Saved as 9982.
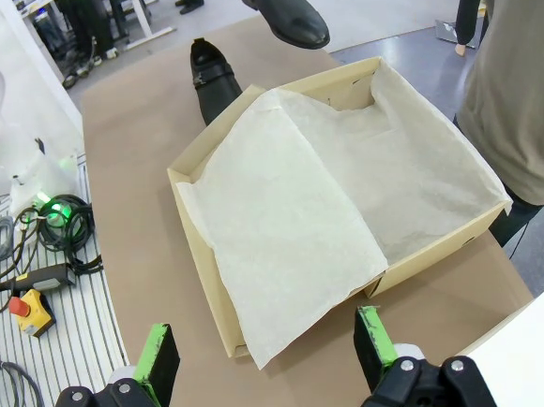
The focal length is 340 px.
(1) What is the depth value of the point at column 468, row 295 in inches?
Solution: 17.1 inches or so.
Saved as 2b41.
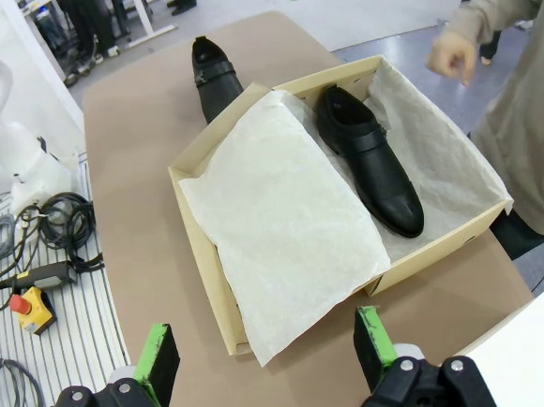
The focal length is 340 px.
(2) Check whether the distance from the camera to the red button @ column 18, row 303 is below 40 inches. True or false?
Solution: true
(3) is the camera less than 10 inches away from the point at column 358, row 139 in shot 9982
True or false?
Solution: false
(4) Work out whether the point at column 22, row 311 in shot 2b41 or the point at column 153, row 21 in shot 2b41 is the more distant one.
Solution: The point at column 153, row 21 in shot 2b41, it's more distant.
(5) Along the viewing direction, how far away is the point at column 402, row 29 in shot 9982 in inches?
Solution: 77.4 inches.
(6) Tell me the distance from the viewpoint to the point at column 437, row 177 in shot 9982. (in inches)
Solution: It's 18.6 inches away.
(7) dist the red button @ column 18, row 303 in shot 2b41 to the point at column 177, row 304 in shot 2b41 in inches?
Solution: 16.4 inches
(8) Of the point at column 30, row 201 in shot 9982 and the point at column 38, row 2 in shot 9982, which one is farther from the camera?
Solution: I'd go with the point at column 38, row 2 in shot 9982.
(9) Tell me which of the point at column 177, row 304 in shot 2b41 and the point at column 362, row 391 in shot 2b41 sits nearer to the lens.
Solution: The point at column 362, row 391 in shot 2b41 sits closer.
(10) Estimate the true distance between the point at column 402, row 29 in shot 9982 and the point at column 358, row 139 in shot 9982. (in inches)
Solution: Roughly 74.8 inches in a straight line.
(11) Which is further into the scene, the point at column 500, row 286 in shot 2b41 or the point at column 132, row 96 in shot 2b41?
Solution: It would be the point at column 132, row 96 in shot 2b41.
